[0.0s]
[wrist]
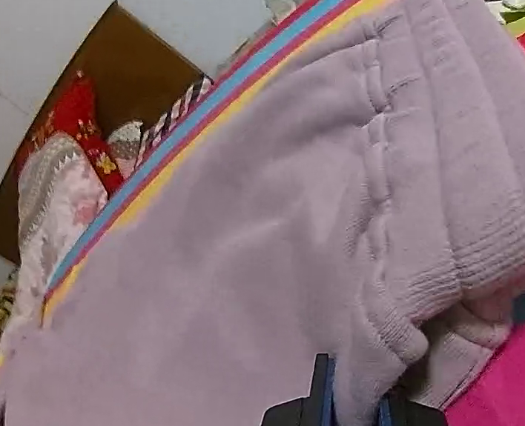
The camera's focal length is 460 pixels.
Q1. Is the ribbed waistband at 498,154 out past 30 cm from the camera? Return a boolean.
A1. False

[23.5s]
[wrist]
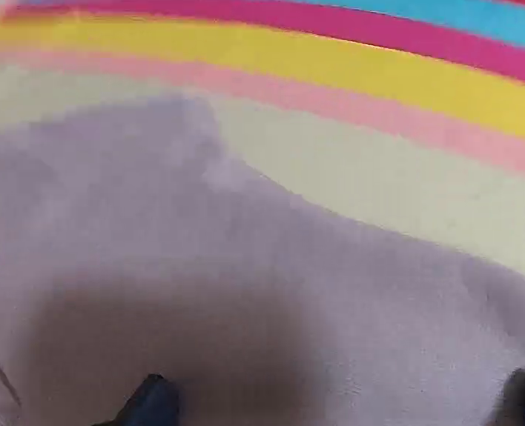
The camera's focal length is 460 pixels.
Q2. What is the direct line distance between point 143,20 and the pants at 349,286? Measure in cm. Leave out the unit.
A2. 29.8

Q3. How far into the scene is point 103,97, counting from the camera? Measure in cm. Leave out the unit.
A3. 27.9

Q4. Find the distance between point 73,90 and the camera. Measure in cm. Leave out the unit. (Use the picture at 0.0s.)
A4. 166.9

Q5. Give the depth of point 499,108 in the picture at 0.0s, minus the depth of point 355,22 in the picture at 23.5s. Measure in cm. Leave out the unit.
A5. -15.8

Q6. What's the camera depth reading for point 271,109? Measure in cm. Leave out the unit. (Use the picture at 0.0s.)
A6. 22.5

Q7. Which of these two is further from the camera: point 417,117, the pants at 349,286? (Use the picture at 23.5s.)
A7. point 417,117

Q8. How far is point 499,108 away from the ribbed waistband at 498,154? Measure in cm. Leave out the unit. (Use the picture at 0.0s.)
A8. 2.3

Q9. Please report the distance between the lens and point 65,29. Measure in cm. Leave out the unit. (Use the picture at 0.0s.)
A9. 161.4

